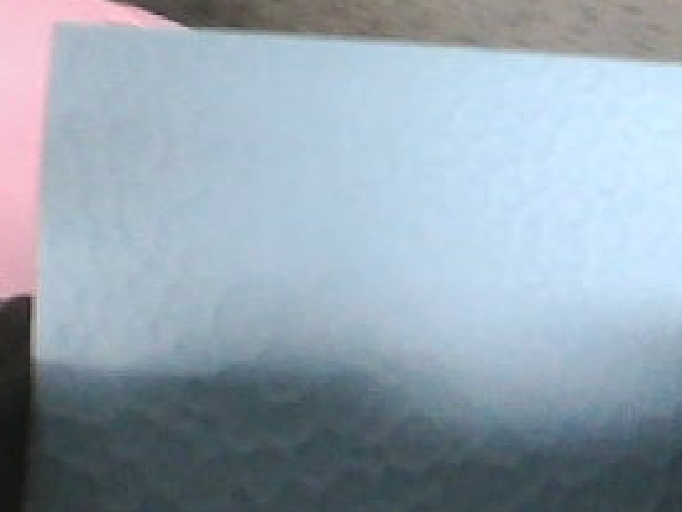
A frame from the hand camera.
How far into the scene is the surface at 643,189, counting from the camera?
~0.101 m.
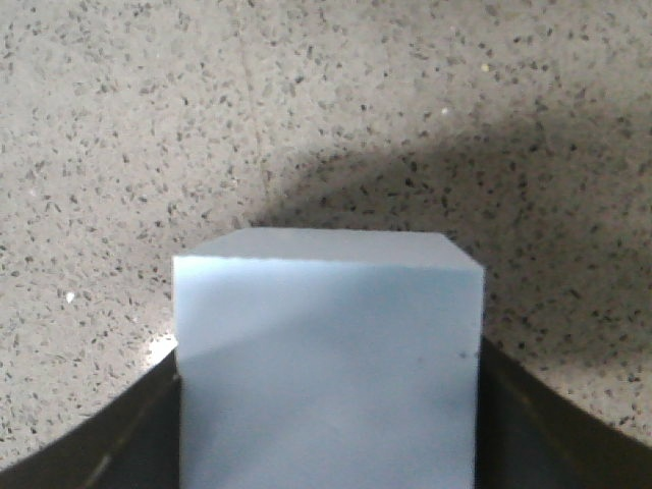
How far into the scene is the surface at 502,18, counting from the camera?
~0.143 m.
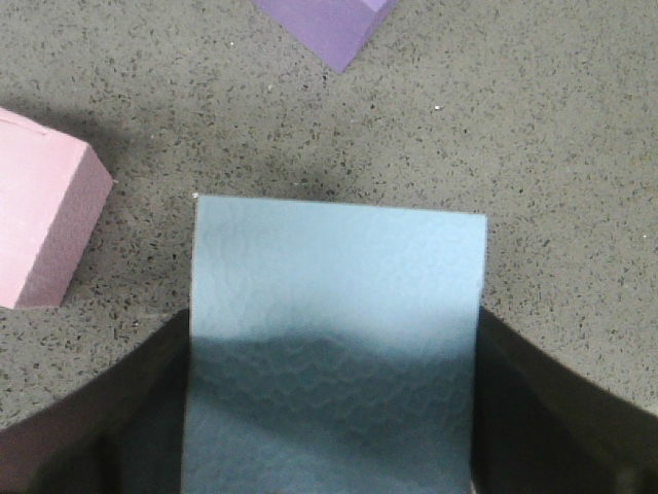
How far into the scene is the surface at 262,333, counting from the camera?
~0.099 m.
